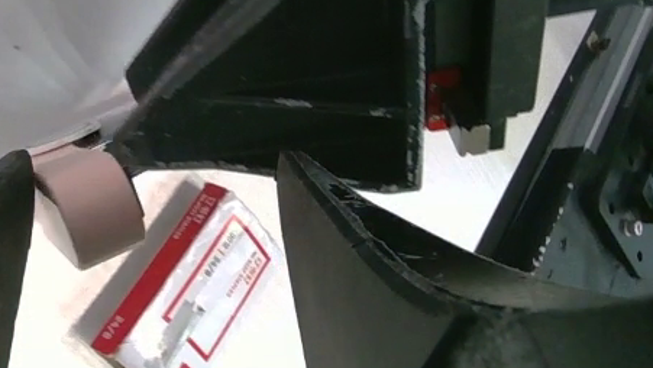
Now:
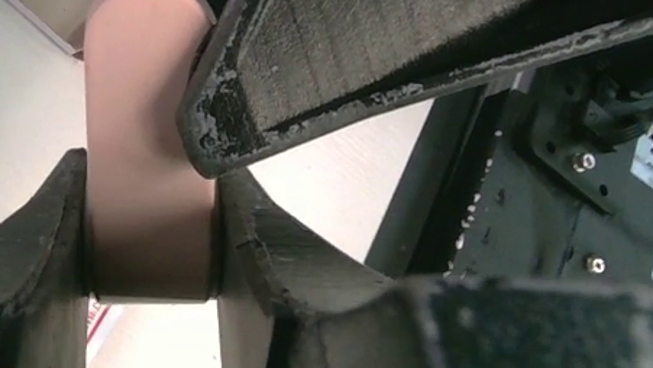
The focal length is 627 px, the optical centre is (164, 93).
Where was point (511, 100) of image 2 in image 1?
[583, 158]
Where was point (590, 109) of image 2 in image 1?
[648, 181]
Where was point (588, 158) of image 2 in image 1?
[638, 225]
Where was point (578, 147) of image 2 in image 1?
[629, 213]
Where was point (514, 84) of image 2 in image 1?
[586, 144]
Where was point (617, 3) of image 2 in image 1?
moved
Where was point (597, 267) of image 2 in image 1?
hidden
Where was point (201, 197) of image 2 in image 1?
moved
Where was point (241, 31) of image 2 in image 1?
moved
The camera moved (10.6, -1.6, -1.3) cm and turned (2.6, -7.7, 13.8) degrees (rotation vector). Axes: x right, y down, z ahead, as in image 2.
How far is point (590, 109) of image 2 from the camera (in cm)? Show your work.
Same point in image 1: (648, 181)
Lens distortion: too large to triangulate
Depth by eye ≈ 33.7 cm
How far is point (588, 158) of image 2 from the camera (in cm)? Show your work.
Same point in image 1: (638, 225)
Lens distortion: too large to triangulate
Depth by eye ≈ 32.8 cm
